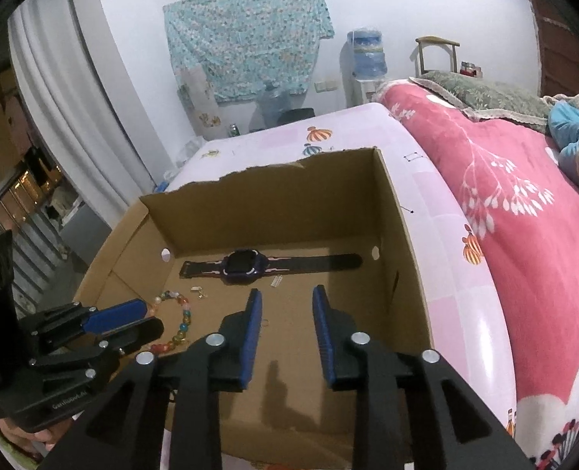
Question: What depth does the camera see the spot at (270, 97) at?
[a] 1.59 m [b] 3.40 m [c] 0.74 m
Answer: [a]

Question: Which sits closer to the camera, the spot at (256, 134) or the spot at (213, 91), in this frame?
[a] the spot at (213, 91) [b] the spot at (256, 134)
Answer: [b]

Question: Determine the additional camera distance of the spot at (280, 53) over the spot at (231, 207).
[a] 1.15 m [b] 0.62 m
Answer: [a]

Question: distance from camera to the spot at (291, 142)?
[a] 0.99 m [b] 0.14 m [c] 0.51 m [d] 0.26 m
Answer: [c]

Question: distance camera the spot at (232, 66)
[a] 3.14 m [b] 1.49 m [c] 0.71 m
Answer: [b]

